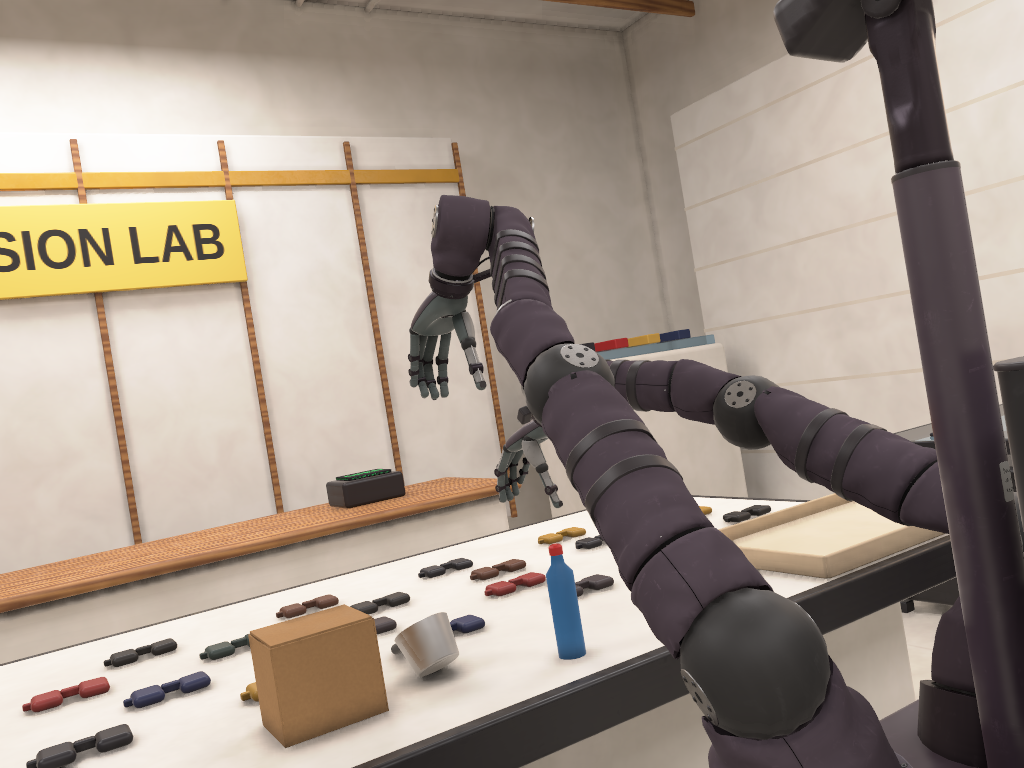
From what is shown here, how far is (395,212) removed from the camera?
6.15 meters

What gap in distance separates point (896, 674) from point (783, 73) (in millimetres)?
4889

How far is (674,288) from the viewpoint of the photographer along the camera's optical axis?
7.51 m

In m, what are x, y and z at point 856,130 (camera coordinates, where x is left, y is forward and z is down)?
(-2.233, 5.542, -1.643)

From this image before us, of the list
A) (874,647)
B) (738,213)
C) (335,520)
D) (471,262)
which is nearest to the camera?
(471,262)

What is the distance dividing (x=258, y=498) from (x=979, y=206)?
470.7 cm

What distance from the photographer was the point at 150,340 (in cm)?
524.2

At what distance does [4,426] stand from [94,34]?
2.53m

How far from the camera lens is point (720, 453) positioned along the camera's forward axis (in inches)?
247.21

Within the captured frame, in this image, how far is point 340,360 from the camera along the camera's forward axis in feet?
19.19

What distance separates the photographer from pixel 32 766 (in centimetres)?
143.5

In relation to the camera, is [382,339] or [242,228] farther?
[382,339]

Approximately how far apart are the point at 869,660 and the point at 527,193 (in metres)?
5.43

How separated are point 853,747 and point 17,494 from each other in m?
5.17

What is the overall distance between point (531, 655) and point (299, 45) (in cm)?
556.2

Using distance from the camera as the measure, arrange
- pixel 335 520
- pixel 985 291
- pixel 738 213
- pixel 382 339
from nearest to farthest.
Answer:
pixel 335 520, pixel 985 291, pixel 382 339, pixel 738 213

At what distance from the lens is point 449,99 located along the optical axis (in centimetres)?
668.3

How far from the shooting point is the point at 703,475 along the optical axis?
6178mm

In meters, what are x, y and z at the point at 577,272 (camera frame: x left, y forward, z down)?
(-0.550, 7.176, -0.936)

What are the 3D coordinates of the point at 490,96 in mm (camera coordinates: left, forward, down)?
(173, 6878, -2313)

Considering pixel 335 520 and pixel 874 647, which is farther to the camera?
pixel 335 520

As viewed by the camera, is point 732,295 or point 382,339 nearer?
point 382,339

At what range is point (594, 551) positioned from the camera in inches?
97.16
